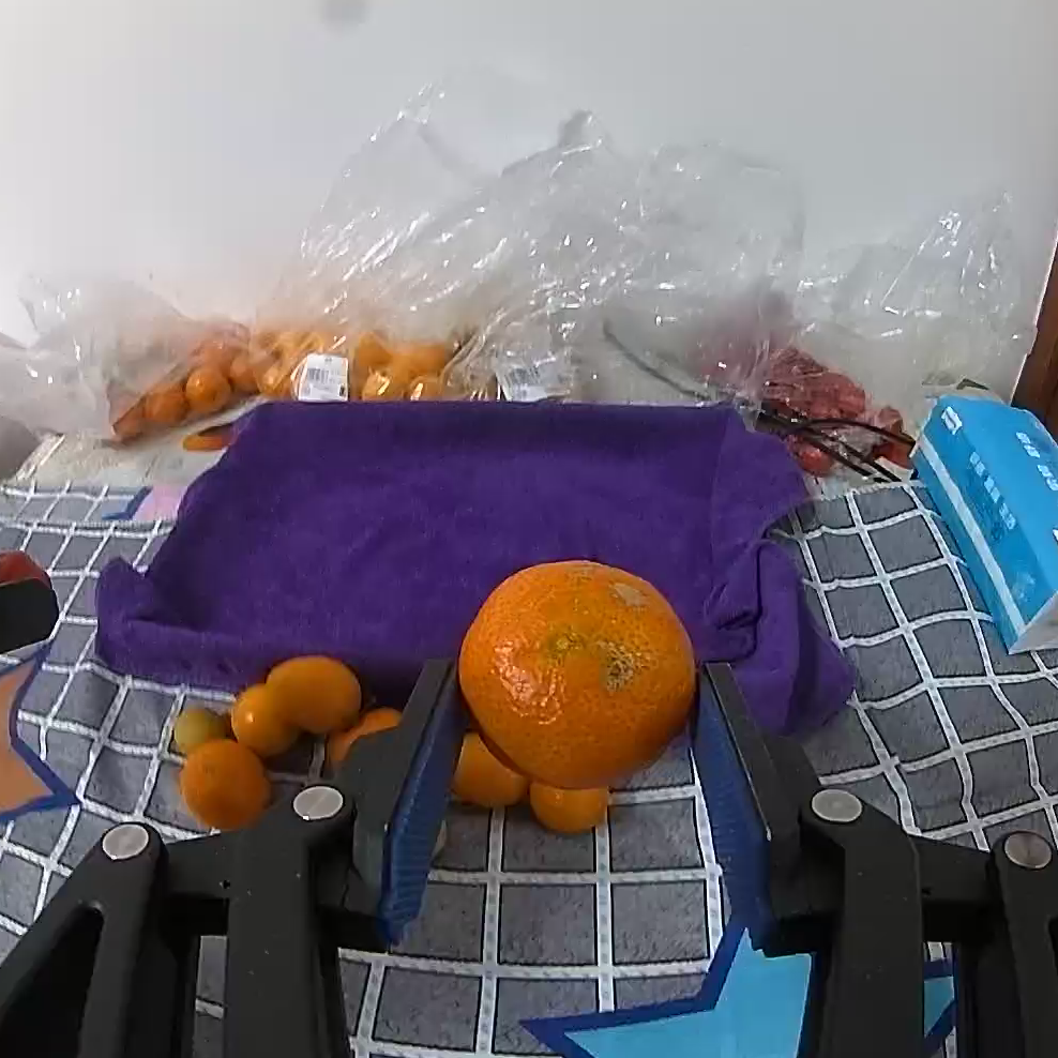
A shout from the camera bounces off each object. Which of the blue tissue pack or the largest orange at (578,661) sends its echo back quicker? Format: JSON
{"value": "the largest orange"}

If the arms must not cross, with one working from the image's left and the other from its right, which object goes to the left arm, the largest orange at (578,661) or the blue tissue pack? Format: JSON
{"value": "the largest orange"}

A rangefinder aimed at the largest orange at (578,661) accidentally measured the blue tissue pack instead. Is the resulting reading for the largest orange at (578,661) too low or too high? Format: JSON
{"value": "too high"}

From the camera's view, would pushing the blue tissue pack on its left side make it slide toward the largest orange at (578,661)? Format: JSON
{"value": "no"}

